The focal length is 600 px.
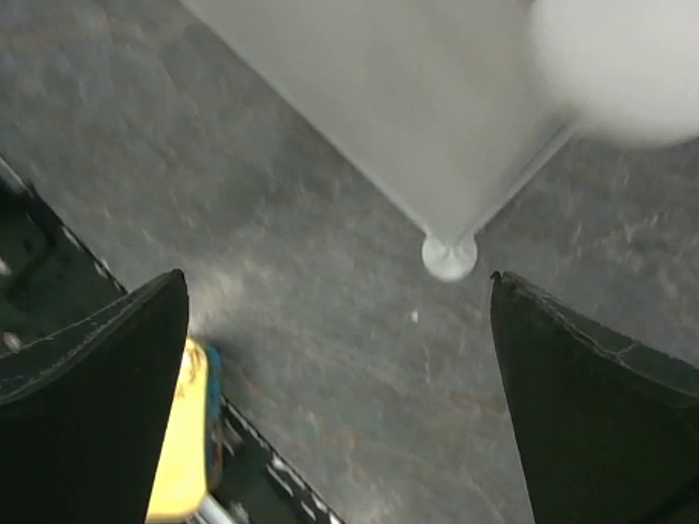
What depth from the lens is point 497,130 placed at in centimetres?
16.3

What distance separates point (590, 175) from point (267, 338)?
0.791ft

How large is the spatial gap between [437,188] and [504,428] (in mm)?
188

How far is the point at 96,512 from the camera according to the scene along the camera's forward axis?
9.7 cm

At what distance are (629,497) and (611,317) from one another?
1.088ft

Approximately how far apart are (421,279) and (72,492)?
0.320 meters

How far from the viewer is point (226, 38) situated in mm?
405

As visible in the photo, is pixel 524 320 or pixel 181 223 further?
pixel 181 223

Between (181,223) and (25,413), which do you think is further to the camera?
(181,223)

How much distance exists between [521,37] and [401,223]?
0.286m

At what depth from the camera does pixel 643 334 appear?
382 mm

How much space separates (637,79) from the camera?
0.082m

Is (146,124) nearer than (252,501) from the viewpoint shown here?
No

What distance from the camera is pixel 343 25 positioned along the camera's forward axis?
0.631 ft

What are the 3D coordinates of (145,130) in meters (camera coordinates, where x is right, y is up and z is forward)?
(-0.146, 0.095, 0.419)

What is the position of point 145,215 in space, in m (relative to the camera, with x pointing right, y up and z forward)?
(-0.143, 0.033, 0.413)

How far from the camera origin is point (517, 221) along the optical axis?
39.5cm

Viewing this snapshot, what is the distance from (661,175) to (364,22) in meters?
0.297

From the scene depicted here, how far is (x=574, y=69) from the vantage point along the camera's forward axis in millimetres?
83

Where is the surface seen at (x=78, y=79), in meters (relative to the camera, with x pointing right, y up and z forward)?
(-0.200, 0.134, 0.427)

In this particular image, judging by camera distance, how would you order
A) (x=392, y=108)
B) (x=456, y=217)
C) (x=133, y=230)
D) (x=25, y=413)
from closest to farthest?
(x=25, y=413) < (x=392, y=108) < (x=456, y=217) < (x=133, y=230)

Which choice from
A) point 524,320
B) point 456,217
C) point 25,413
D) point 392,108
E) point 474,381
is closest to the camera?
point 25,413

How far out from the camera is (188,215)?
1.347ft
